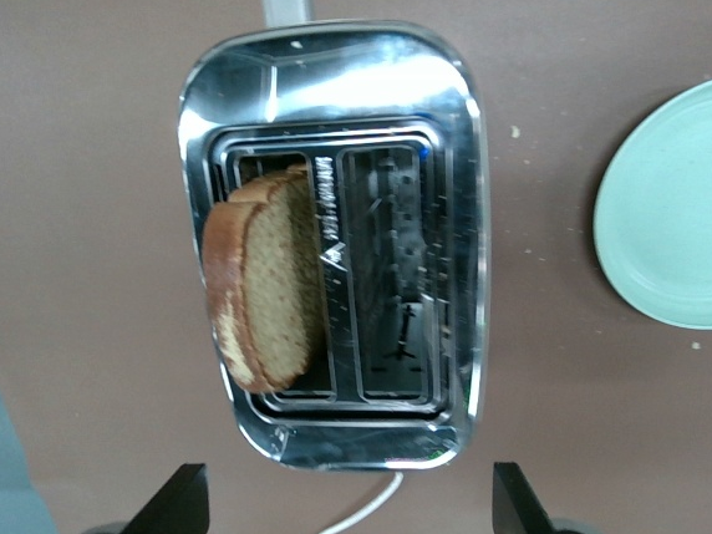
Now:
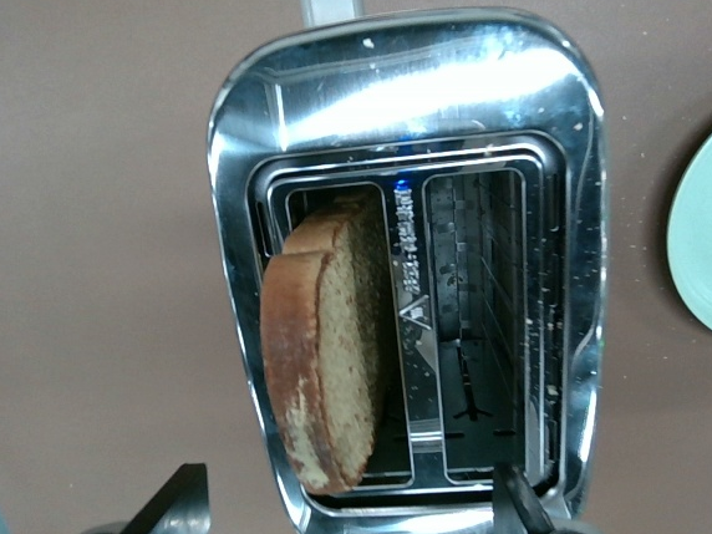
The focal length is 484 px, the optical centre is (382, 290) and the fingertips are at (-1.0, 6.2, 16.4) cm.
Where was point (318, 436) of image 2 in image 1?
[242, 337]
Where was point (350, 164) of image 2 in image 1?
[285, 137]
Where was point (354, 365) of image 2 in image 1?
[286, 296]
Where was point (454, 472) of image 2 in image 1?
[370, 394]
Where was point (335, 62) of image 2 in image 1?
[272, 58]
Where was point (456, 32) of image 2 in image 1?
[362, 39]
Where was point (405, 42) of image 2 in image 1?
[323, 45]
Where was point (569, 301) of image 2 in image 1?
[453, 254]
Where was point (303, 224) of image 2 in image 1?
[249, 183]
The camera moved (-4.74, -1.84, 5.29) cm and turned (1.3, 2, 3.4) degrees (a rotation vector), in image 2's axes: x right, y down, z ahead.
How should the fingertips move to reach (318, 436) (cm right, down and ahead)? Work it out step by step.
Match in image 1: (242, 337)
Lens distortion: small
With the camera's turn undone = (242, 337) rotated by (-1.3, -2, -3.4) degrees = (227, 358)
Disparity in x = 227 - 318 = -91 px
Pixels from centre = 227 - 382 = -155 px
Depth = (focal length * move right - pixels from centre * move ahead) / disparity = (484 * (-4.74) - (-155) * 5.29) / (-91) = (-2294.16 - (-819.95)) / (-91) = -1474.21 / (-91) = 16.2 cm
Right of the camera = (x - centre x) * depth / focal length = (318 - 382) * 16.2 / 484 = -2.1 cm
Down from the camera = (y - centre y) * depth / focal length = (436 - 290) * 16.2 / 484 = 4.9 cm
Offset = (right, down, depth) - fingertips = (-2.1, 4.9, 16.2) - (-1.0, 6.2, 16.4) = (-1.1, -1.3, -0.2) cm
Between the fingers? maybe
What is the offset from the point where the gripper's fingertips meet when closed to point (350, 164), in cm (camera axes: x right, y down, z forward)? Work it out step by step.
Match in image 1: (285, 137)
Lens distortion: small
With the camera's turn undone = (285, 137) rotated by (-1.3, -2, -3.4) degrees = (259, 154)
Disparity in x = 259 - 350 = -91 px
Pixels from centre = 259 - 382 = -123 px
Depth = (focal length * move right - pixels from centre * move ahead) / disparity = (484 * (-4.74) - (-123) * 5.29) / (-91) = (-2294.16 - (-650.67)) / (-91) = -1643.49 / (-91) = 18.1 cm
Right of the camera = (x - centre x) * depth / focal length = (350 - 382) * 18.1 / 484 = -1.2 cm
Down from the camera = (y - centre y) * depth / focal length = (164 - 290) * 18.1 / 484 = -4.7 cm
Offset = (right, down, depth) - fingertips = (-1.2, -4.7, 18.1) - (-1.0, 6.2, 16.4) = (-0.2, -10.9, 1.7) cm
Between the fingers? no
